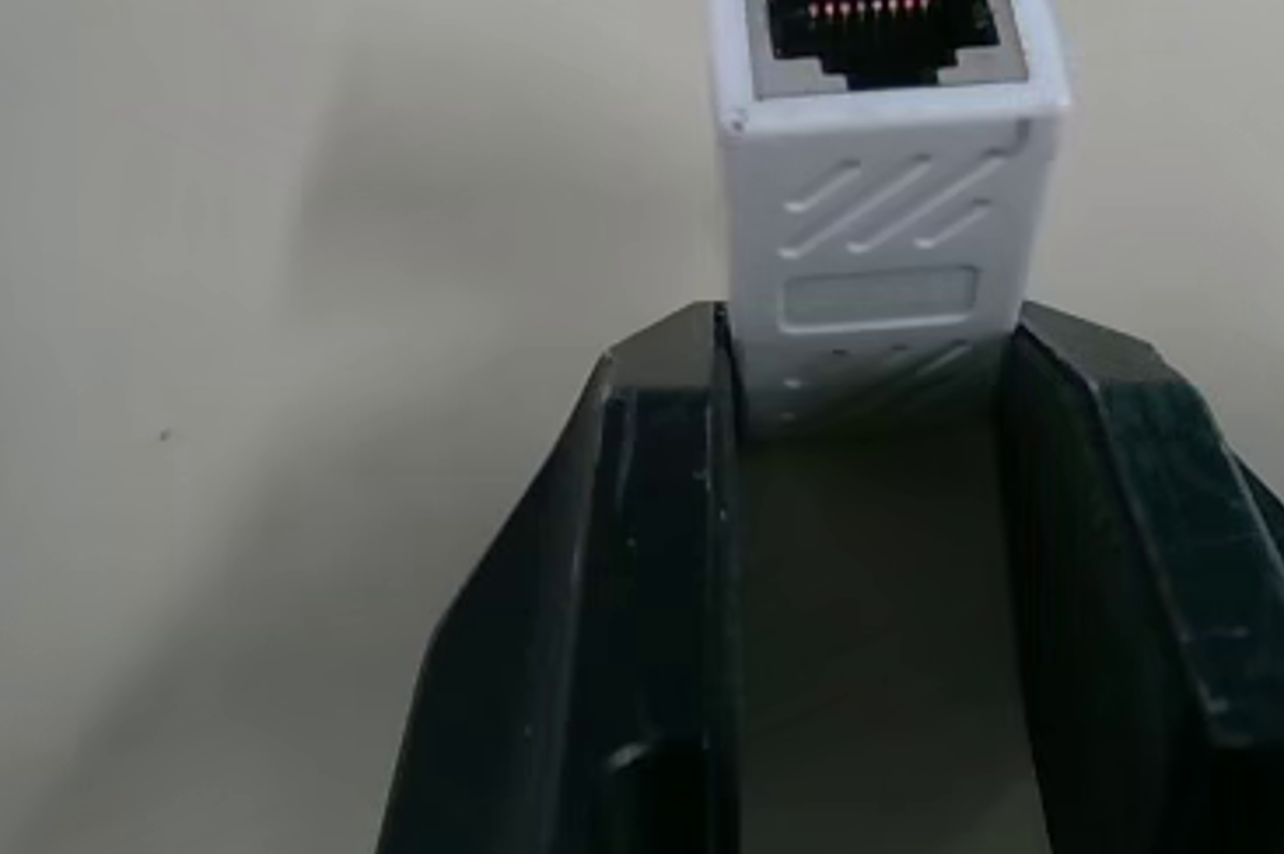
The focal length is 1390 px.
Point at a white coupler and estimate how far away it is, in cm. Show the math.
Pixel: (886, 187)
Opposite edges: (724, 183), (1052, 161)
Apparent size = √((1052 − 724)² + (183 − 161)²) = 329 px
True size ≈ 1.9 cm
Depth = focal length × true size ÷ apparent size = 1390 × 1.9 ÷ 329 = 8.0 cm
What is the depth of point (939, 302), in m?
0.088
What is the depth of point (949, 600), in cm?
9.4
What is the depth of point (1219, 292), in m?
0.109
